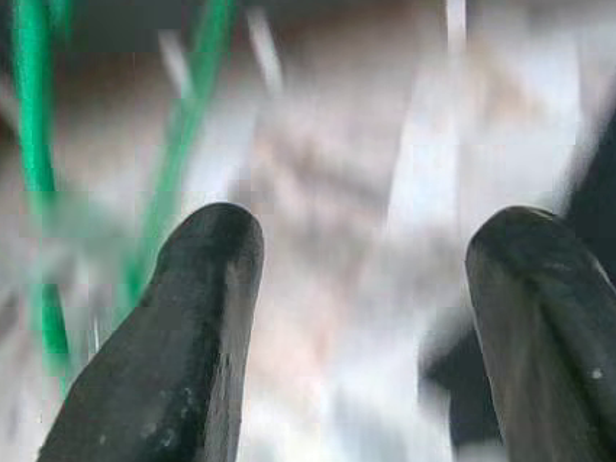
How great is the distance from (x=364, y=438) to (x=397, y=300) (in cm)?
21.2

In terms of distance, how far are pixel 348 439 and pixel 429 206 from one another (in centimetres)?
40.6

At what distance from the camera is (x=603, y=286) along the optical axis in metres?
0.073

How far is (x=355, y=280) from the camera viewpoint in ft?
3.055

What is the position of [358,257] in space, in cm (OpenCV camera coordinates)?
(8.4, 4.3, 95.7)

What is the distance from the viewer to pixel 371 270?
3.068 feet

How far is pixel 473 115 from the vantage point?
1.083 m

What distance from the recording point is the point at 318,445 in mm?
791

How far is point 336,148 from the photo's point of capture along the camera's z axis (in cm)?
112.3

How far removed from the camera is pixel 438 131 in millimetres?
1081

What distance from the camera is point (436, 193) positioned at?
0.994 m

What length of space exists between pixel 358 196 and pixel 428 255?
0.180m

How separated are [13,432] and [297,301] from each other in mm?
476

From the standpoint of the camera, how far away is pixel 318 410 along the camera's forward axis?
821 millimetres

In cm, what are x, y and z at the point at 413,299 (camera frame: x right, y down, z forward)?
(16.2, 10.4, 88.6)

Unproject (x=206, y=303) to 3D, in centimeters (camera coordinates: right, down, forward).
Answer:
(-1.2, 0.9, 6.9)
